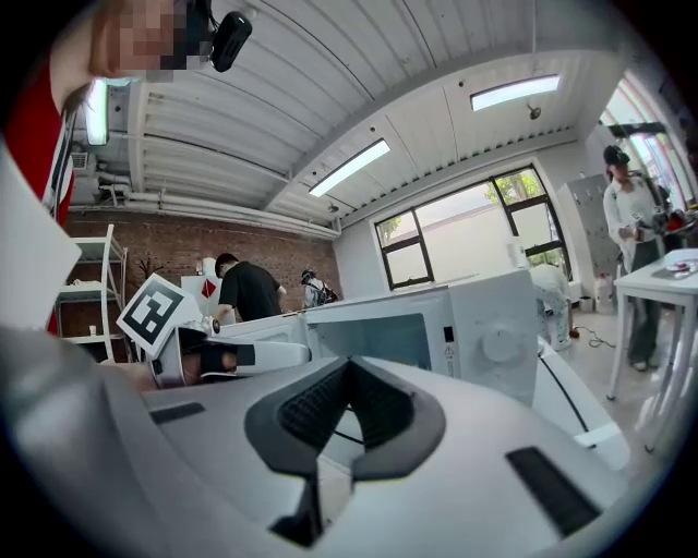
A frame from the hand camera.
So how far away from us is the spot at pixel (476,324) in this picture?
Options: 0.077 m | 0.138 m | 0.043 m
0.138 m
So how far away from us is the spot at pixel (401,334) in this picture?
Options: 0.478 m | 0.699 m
0.478 m
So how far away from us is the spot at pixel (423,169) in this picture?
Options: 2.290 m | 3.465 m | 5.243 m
2.290 m
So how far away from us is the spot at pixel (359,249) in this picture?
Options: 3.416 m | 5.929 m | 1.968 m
3.416 m
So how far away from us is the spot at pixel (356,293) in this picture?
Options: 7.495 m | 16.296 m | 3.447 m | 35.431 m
3.447 m
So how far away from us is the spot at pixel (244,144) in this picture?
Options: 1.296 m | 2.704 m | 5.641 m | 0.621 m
1.296 m
